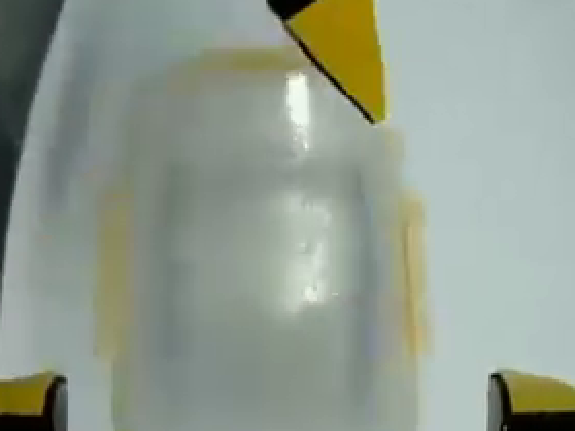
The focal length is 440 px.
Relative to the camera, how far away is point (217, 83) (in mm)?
250

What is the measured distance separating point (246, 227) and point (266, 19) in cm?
13.7

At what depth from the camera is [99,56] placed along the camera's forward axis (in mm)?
256

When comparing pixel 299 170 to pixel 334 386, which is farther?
pixel 299 170

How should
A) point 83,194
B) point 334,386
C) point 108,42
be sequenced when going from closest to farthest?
point 334,386
point 83,194
point 108,42

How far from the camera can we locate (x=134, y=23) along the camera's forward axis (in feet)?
0.86

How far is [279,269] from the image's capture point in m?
0.23

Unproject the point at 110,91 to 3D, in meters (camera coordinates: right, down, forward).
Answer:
(-0.111, -0.076, 0.250)

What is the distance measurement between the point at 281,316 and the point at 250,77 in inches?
5.48

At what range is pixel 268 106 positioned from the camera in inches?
9.71

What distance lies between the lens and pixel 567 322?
0.705 ft

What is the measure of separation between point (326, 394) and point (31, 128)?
23.8 cm

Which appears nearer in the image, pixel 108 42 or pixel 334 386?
pixel 334 386

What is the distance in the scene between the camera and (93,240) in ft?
0.75

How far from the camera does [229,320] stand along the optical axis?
0.716 ft

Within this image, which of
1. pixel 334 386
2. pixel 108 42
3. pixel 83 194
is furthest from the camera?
pixel 108 42

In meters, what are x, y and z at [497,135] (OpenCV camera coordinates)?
(0.130, -0.047, 0.243)

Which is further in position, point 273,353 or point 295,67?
point 295,67

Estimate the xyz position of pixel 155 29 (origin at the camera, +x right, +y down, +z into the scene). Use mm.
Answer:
(-87, -122, 261)

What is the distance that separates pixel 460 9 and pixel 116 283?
0.938 feet

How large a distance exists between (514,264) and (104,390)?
0.24 m

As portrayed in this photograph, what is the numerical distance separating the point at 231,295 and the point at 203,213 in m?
0.05

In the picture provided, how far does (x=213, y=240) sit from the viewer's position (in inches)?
8.98
